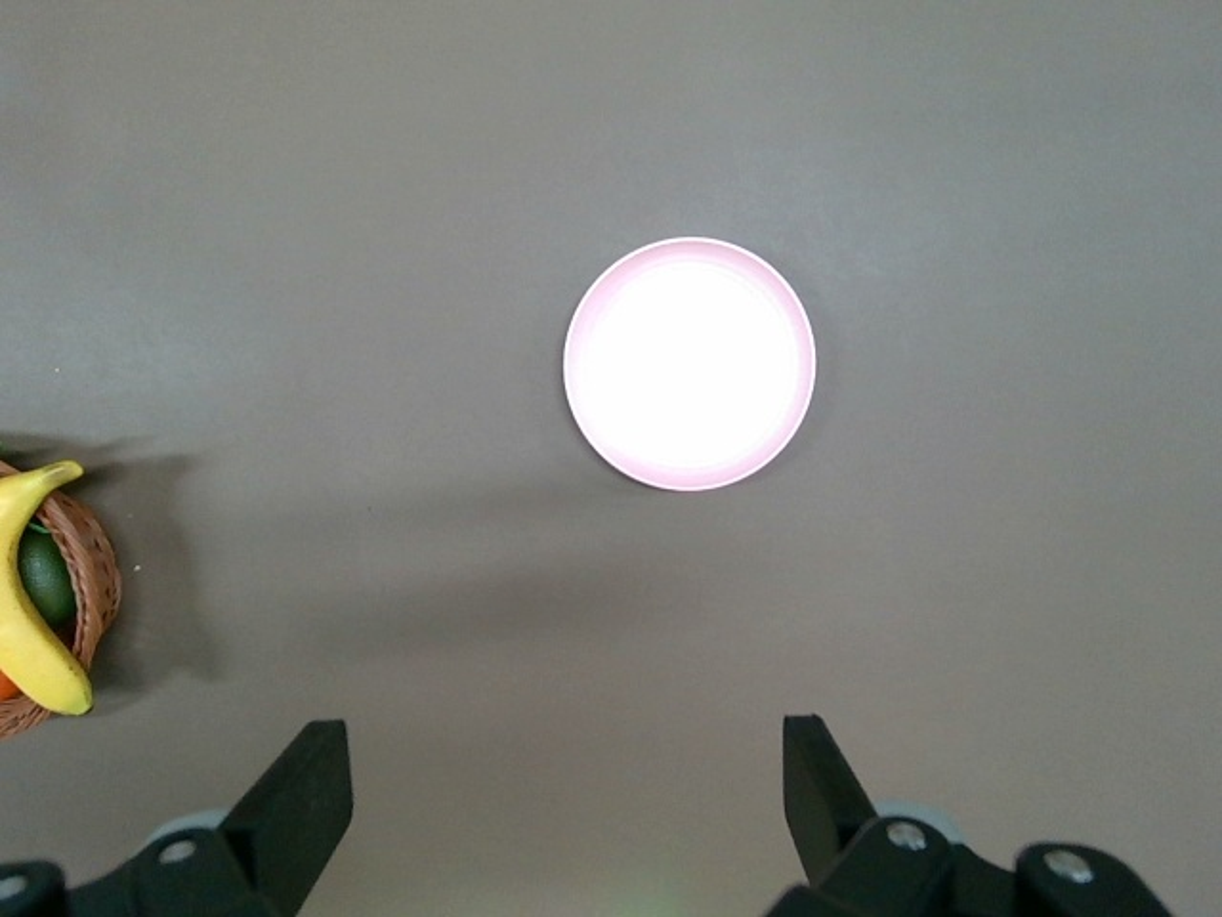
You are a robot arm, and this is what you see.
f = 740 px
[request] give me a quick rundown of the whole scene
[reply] A round plate with a pale pink rim and a bright, washed-out centre sits on a bare grey surface. At the left edge there's part of a wicker basket holding a banana, something dark green and a bit of something orange. Two black gripper fingers reach in from the bottom, with nothing between them.
[request] The pink plate at pixel x=690, y=363 — how wide is it in reality (mm)?
[reply] 195
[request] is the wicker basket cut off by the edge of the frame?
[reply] Yes, the basket is only partly in view at the left edge.
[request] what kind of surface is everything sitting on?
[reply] It's a plain, smooth grey surface.
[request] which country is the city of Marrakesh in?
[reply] Marrakesh is in Morocco.
